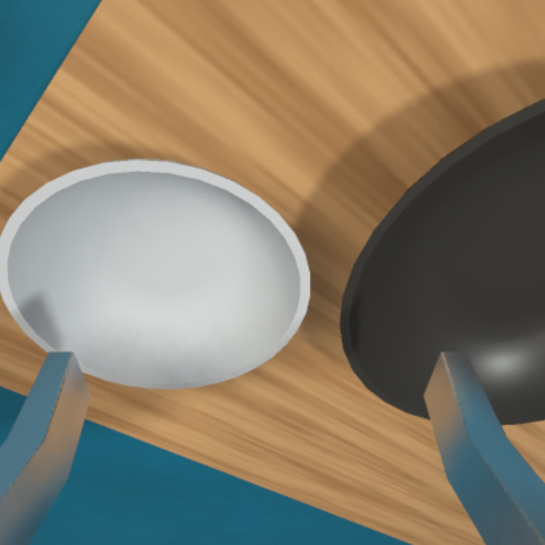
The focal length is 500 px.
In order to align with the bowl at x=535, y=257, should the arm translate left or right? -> right
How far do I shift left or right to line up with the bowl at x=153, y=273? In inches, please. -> left by 1.4 in
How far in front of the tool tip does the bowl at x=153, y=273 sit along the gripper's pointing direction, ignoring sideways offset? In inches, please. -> 1.8 in
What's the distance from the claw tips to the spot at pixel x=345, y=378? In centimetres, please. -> 9.9 cm
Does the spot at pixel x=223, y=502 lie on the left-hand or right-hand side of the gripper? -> left
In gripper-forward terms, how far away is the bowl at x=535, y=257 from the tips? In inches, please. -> 2.1 in
